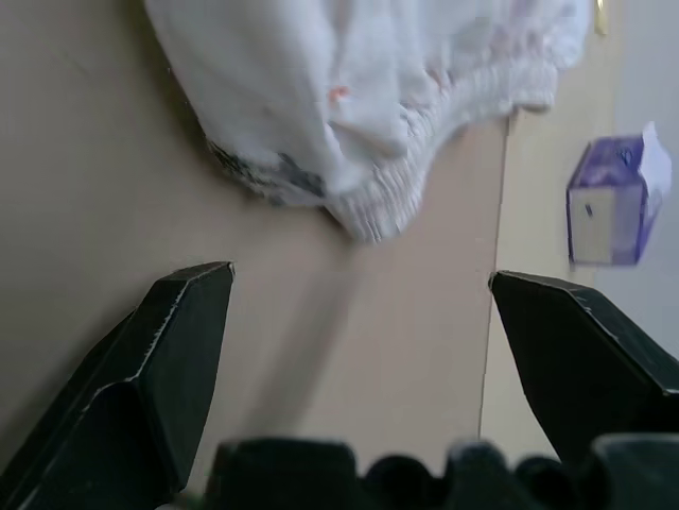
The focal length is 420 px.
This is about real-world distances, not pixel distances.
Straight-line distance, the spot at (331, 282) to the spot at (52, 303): 77 mm.
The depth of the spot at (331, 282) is 132 mm.
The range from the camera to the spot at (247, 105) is 84 mm.
